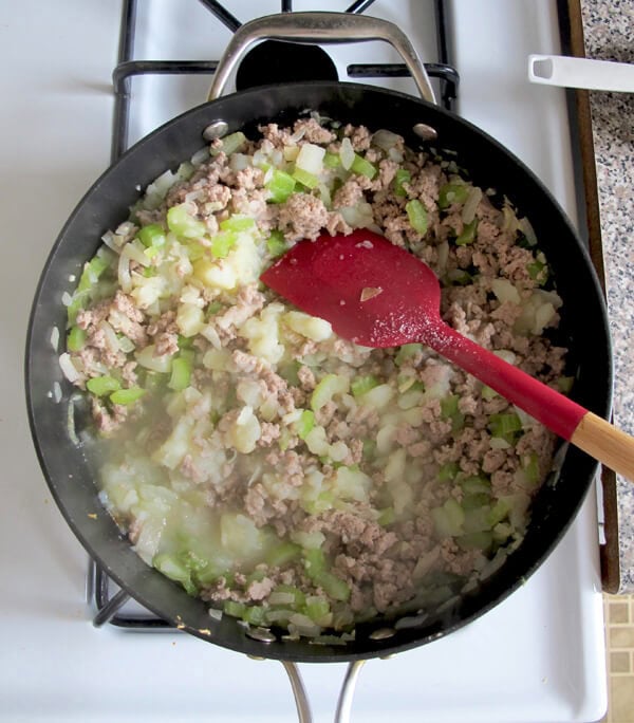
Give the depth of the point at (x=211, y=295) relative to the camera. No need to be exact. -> 0.63 meters
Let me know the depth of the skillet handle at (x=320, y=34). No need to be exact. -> 0.59 meters
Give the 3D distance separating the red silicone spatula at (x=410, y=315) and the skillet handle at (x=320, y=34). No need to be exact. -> 0.15 meters
